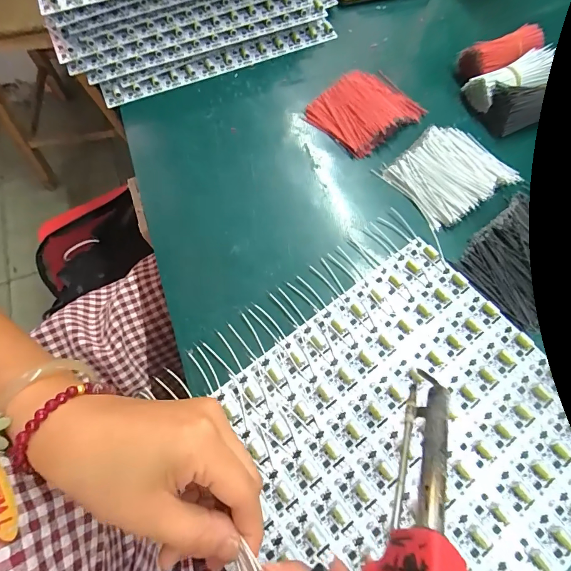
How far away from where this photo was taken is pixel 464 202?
34.1 centimetres

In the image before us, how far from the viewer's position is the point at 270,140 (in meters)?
0.40

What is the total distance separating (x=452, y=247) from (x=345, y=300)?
11.6 cm

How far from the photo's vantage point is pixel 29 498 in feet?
0.63

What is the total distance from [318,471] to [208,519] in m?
0.11

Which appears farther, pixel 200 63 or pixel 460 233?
pixel 200 63

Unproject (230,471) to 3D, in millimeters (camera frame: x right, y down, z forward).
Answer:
(-28, 94, 182)

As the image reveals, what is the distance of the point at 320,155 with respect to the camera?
0.39 meters

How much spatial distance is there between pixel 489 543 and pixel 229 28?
1.796 ft

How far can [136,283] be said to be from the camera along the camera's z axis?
1.365 feet

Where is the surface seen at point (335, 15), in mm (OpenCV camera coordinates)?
(63, -339, 455)

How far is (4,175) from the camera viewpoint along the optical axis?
1277 millimetres

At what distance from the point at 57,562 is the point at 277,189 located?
32.4cm

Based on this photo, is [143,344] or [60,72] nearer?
[143,344]

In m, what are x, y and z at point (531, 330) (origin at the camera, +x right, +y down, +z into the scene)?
(0.208, 0.038, 0.305)

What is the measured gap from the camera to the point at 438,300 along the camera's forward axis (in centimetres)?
32.0

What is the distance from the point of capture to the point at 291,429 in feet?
0.93

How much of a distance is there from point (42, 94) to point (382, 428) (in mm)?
1664

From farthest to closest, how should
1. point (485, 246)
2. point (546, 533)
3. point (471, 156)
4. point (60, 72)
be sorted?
point (60, 72) → point (471, 156) → point (485, 246) → point (546, 533)

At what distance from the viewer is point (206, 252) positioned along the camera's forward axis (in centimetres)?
35.0

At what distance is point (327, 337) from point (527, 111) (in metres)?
0.31

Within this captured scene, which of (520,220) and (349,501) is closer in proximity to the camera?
(349,501)

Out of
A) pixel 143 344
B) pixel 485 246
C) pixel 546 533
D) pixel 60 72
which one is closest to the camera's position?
pixel 546 533
